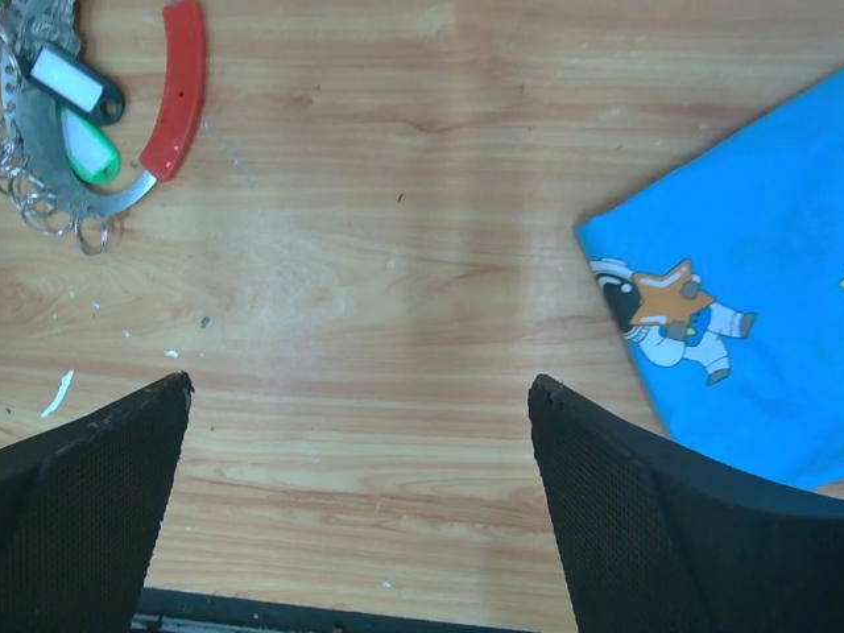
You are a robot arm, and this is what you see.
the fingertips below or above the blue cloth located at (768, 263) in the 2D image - Below.
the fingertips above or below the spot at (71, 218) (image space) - Below.
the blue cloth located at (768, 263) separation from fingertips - 188 millimetres.
